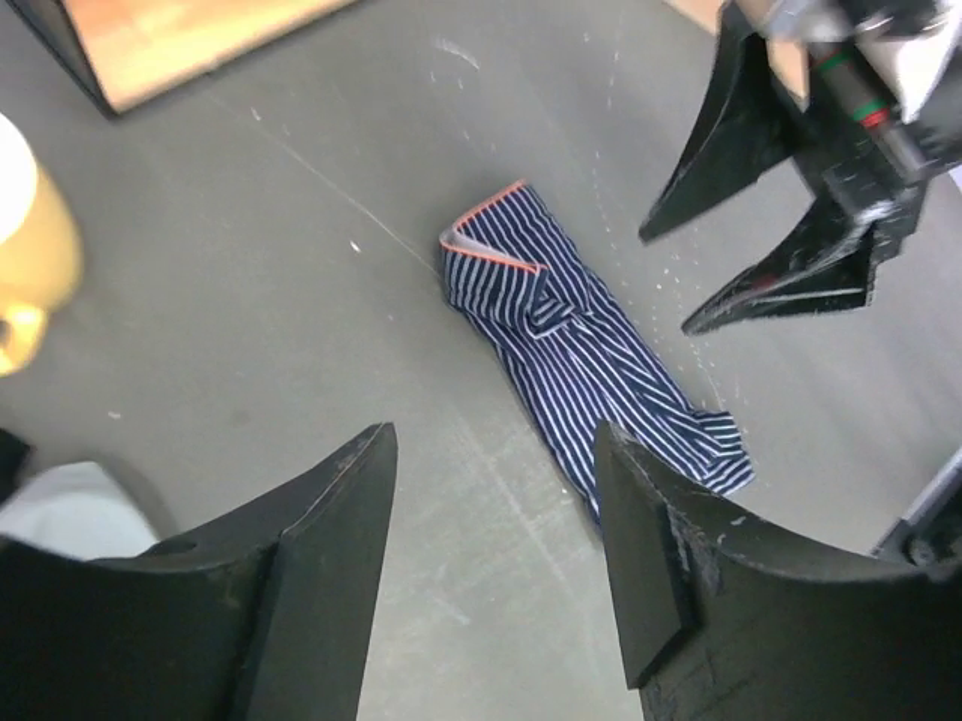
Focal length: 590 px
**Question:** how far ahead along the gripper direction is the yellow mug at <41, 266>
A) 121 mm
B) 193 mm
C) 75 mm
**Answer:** A) 121 mm

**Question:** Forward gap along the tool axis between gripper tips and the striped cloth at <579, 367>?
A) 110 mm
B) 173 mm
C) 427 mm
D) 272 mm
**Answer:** B) 173 mm

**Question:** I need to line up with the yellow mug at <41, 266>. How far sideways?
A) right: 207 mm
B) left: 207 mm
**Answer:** B) left: 207 mm

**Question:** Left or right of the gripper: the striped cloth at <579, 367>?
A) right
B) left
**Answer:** A) right

